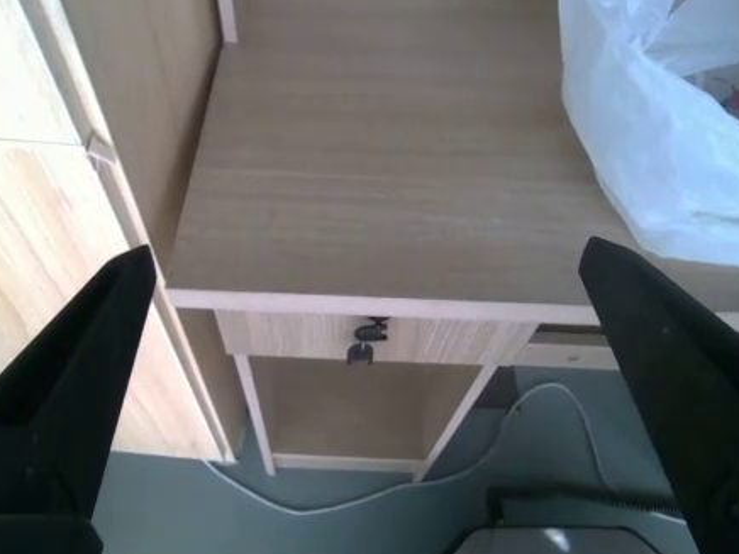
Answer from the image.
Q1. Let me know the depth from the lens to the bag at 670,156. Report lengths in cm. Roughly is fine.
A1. approximately 42cm

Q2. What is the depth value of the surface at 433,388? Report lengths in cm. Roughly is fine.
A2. approximately 91cm

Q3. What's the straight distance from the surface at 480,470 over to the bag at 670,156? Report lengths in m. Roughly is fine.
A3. approximately 0.81m

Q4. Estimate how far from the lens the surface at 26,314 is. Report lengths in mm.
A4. approximately 558mm

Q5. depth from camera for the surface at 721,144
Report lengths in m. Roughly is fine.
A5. approximately 0.40m

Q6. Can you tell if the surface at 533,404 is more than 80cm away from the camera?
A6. yes

